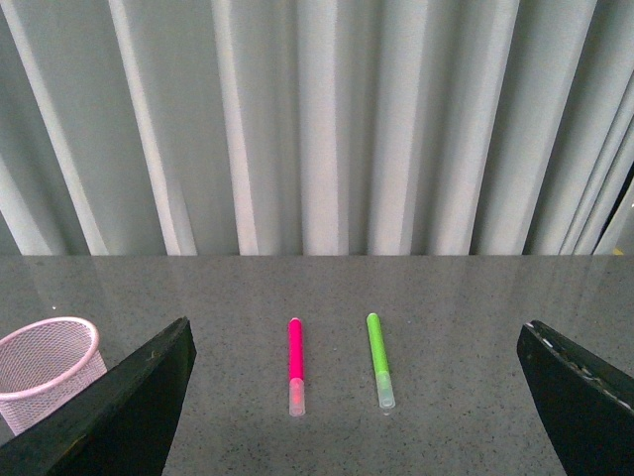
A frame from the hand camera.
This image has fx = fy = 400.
What's the lateral misalignment of the pink pen relative to the jaws? [cm] Use a full sentence.
Answer: Laterally, the pink pen lies away from the gripper tips by 3.4 cm to the left.
Would the hand remain short of the pink pen following a 40 cm forward move along its axis? (Y/N)
Answer: N.
